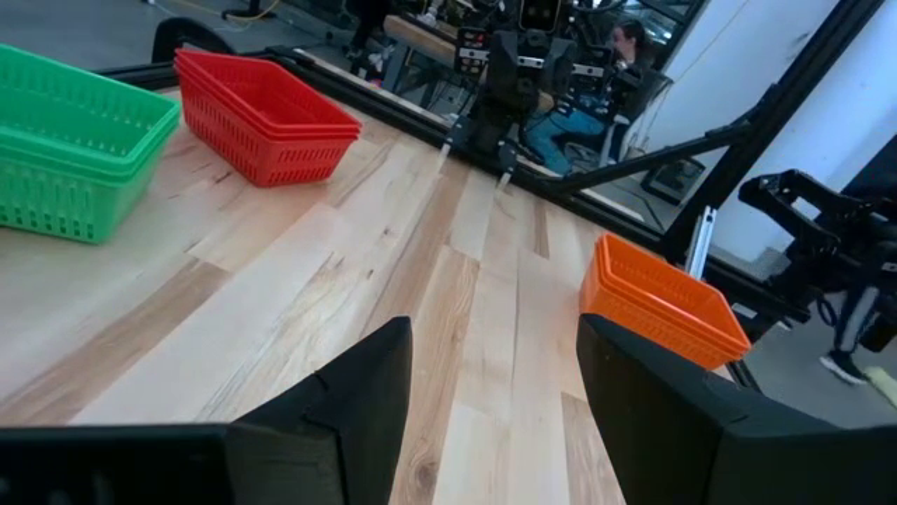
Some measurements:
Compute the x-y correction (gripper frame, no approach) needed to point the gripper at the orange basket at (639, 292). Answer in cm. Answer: Aligning the claw with the orange basket at (639, 292) in the gripper frame takes 16.7 cm right and 12.3 cm down.
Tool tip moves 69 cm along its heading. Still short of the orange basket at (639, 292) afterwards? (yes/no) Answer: No.
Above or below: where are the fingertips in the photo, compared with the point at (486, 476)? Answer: The fingertips appear above the point at (486, 476) in the photo.
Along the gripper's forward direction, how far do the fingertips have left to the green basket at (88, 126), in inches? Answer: 9.8 in along the approach axis.
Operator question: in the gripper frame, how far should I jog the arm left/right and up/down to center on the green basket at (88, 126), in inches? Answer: Aligning the claw with the green basket at (88, 126) in the end effector's frame takes 11.0 in left and 1.3 in up.
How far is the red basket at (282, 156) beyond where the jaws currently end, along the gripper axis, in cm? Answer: 32.1 cm from the fingertips.
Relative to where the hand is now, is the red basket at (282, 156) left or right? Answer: That's left.
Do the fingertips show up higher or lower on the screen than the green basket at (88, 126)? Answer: In the camera image, the fingertips appear lower than the green basket at (88, 126).
